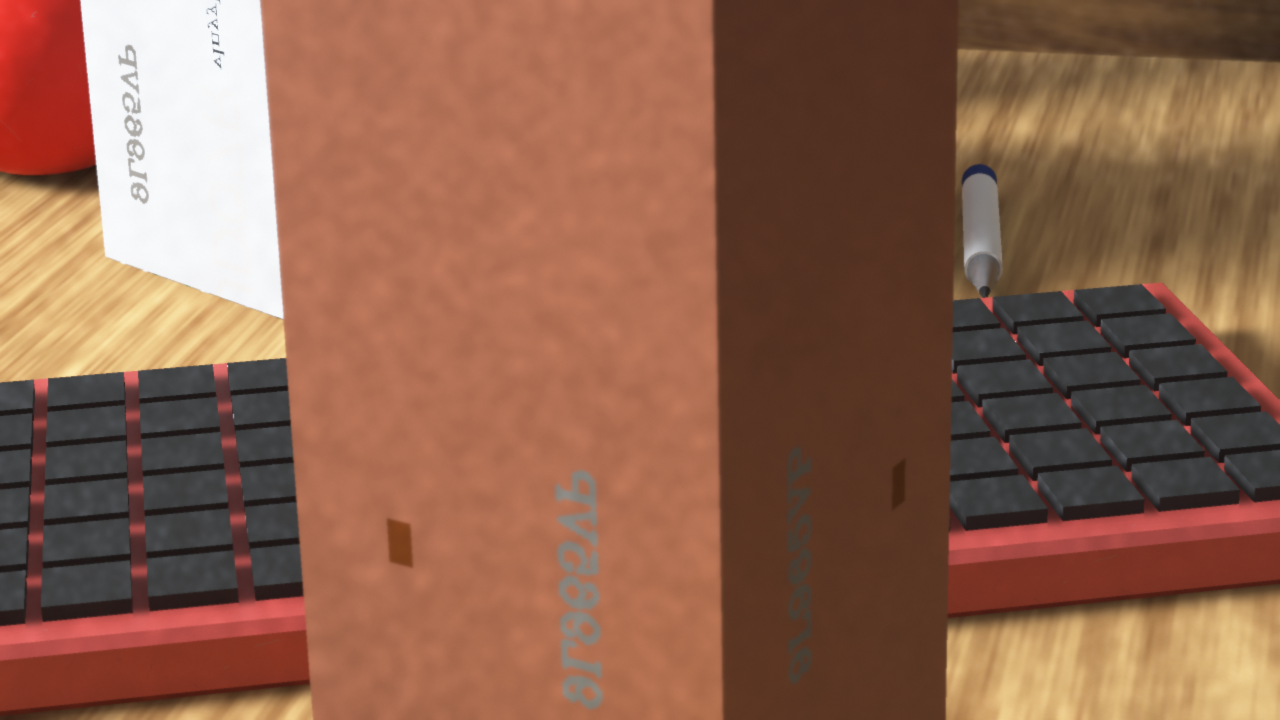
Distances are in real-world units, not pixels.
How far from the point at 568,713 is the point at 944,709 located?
0.245 feet

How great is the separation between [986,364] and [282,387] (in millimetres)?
149

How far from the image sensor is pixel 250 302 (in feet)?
2.313

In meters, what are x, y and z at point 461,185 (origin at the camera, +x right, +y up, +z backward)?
(-0.023, 0.022, -0.373)

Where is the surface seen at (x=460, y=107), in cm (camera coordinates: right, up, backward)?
(-2.3, 3.2, -36.9)

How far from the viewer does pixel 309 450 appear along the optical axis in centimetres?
40.3

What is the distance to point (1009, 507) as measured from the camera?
1.806ft

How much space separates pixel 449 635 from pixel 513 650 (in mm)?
11

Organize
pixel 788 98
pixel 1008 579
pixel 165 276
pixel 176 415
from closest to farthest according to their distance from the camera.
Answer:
pixel 788 98 → pixel 1008 579 → pixel 176 415 → pixel 165 276

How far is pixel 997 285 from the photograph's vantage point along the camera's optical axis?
0.710 m

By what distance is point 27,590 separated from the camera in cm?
53.4

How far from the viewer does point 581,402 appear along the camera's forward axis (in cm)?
37.4

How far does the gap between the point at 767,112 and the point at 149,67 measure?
1.222ft

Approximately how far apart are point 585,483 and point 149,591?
17.0cm

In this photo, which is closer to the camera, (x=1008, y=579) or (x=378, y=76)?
(x=378, y=76)

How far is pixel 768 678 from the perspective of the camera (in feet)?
1.276

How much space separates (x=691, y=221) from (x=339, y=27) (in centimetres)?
5.5

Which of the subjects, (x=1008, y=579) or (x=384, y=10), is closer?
(x=384, y=10)

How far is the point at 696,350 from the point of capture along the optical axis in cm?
36.2

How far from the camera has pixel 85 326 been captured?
69.8 cm

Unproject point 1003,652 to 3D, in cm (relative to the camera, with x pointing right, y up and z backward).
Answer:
(6.6, -5.3, -53.3)

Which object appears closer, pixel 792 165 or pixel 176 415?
pixel 792 165

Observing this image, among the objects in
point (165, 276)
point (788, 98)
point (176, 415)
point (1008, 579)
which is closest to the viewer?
point (788, 98)
